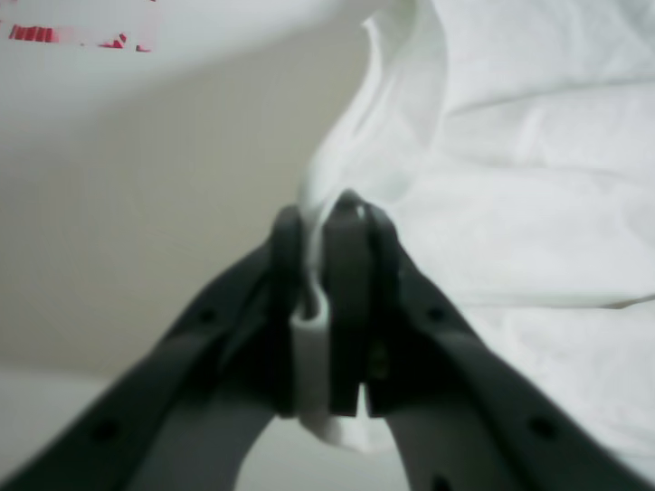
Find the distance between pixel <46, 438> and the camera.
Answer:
It's roughly 21.3 centimeters from the lens.
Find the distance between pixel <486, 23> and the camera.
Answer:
It's roughly 22.9 centimeters from the lens.
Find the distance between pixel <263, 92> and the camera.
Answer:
It's roughly 25.5 centimeters from the lens.
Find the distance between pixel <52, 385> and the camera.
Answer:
It's roughly 21.9 centimeters from the lens.
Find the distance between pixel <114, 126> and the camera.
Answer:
It's roughly 25.0 centimeters from the lens.
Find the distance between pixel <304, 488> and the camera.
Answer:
It's roughly 20.9 centimeters from the lens.
